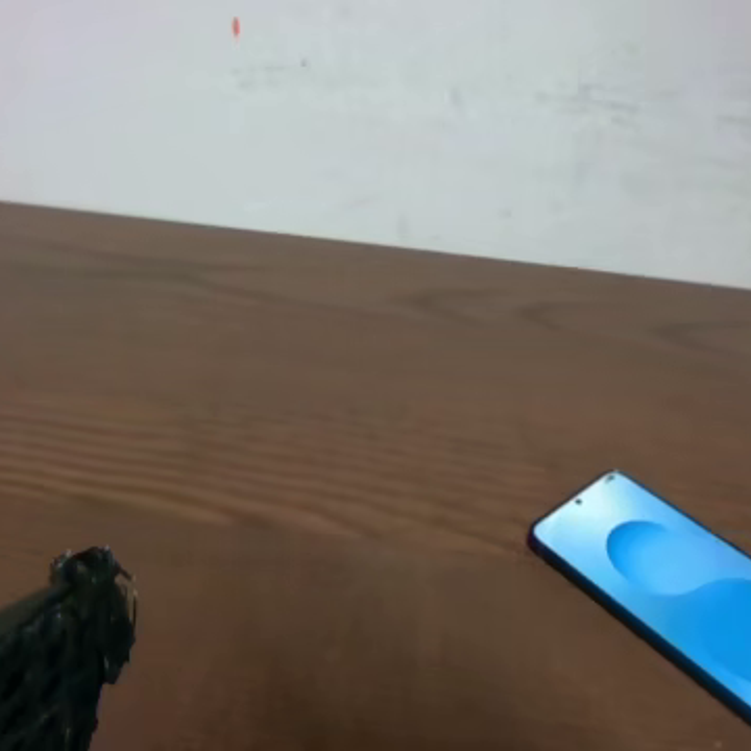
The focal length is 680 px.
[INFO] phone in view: yes
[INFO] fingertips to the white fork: not in view
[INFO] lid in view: no
